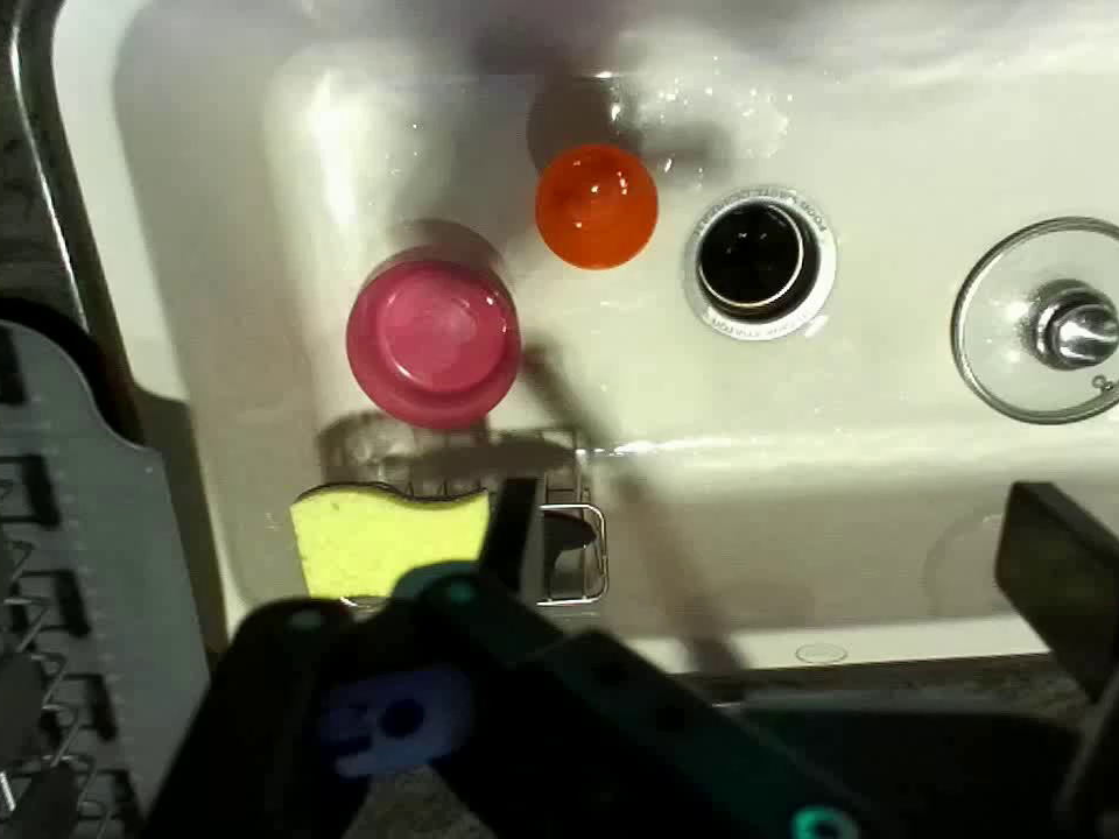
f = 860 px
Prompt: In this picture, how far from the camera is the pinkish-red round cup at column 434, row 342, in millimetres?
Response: 635 mm.

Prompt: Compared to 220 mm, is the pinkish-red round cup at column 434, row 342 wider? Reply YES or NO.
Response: NO.

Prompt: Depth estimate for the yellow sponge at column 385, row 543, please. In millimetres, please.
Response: 505 mm.

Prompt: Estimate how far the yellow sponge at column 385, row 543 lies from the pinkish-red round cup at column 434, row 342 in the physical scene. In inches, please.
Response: 7.3 in.

